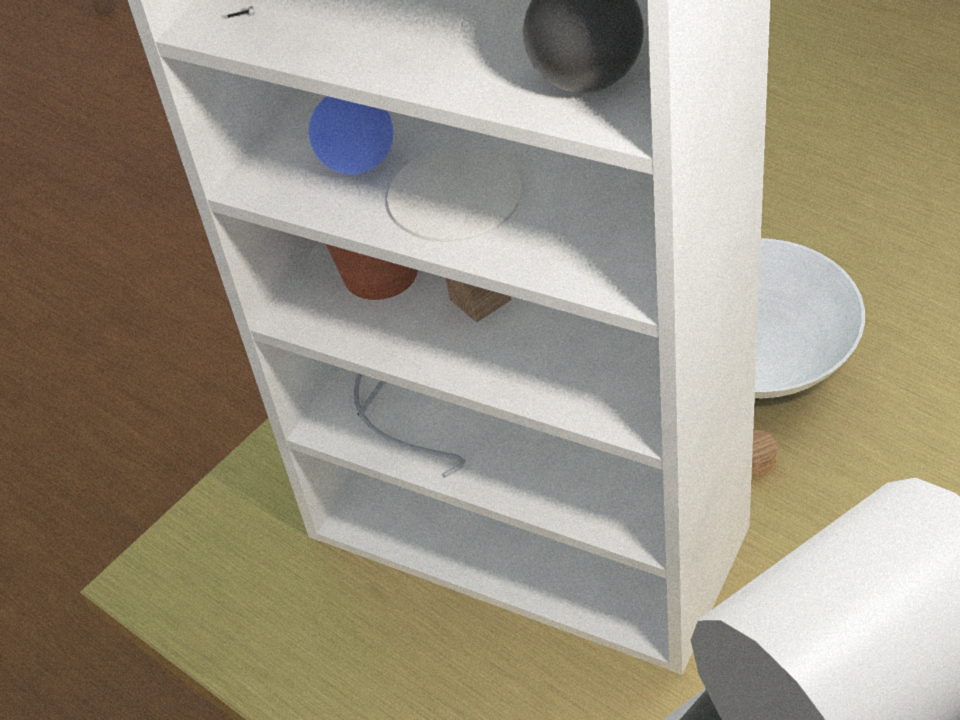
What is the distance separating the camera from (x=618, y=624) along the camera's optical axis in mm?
1232

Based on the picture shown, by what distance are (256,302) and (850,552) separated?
605mm

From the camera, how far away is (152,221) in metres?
3.033

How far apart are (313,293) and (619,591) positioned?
357 millimetres

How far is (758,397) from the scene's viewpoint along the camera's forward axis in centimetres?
134.0

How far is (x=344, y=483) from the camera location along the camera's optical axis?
4.420 ft

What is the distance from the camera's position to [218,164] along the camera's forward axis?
103.2cm

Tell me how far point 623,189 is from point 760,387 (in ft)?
1.466

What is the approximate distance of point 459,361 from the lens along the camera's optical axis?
1.086 m

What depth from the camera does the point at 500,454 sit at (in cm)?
119.3

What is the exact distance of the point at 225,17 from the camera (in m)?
0.942

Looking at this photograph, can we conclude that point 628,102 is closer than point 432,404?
Yes

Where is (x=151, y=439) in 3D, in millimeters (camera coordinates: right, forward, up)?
(-574, 2652, -139)

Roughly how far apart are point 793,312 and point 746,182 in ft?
1.637

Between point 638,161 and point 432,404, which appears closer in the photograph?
point 638,161

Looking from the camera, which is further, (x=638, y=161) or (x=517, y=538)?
(x=517, y=538)

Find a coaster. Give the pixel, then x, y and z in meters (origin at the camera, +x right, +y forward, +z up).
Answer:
(454, 194), at (-0.017, 1.001, 0.109)

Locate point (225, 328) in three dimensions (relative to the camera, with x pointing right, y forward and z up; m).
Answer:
(-0.472, 2.812, 0.058)
